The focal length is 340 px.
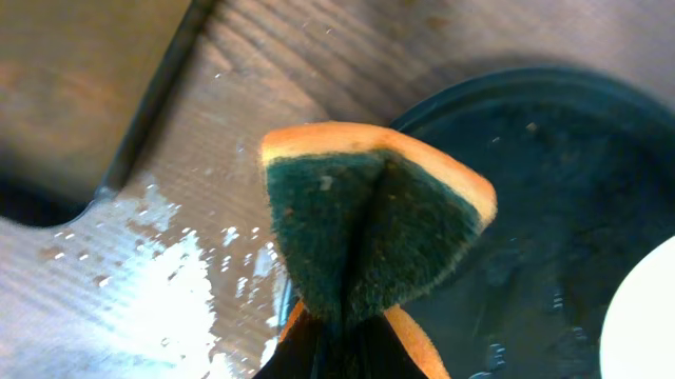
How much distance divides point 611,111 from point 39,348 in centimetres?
40.8

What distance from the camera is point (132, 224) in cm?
20.6

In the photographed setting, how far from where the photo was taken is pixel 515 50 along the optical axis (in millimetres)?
242

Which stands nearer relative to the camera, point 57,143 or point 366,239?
point 366,239

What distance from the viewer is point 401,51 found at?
228mm

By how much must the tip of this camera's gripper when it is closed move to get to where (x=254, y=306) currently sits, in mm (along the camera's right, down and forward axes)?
(-54, 42, 125)

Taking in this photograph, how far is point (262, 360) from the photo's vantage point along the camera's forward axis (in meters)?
0.22

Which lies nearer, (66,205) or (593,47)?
(66,205)

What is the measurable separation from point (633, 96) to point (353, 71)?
0.21 meters

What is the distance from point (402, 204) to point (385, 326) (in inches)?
1.03

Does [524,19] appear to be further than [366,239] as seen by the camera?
Yes

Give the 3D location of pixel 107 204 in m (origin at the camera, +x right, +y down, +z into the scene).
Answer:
(-0.140, 0.009, 0.203)

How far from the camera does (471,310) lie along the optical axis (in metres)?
0.25

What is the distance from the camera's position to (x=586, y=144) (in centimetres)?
25.0

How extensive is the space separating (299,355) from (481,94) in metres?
0.22

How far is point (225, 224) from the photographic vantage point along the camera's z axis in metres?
0.21

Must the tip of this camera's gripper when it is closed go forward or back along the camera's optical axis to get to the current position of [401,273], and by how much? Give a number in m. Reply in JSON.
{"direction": "back", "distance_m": 0.023}

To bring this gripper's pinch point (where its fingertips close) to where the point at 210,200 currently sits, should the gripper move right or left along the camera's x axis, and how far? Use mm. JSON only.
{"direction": "left", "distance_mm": 80}

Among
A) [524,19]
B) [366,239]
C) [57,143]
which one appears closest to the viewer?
[366,239]

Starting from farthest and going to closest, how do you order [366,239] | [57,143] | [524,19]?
[524,19] → [57,143] → [366,239]

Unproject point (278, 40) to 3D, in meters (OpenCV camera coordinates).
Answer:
(-0.039, -0.094, 0.215)

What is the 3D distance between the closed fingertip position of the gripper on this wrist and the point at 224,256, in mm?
141

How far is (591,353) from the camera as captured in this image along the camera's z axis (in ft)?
0.87

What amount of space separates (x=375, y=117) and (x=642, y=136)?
0.21 metres

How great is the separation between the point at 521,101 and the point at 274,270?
20.3cm

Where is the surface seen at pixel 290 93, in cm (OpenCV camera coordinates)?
(-3.2, -6.2, 21.8)

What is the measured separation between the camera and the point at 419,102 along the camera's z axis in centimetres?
23.2
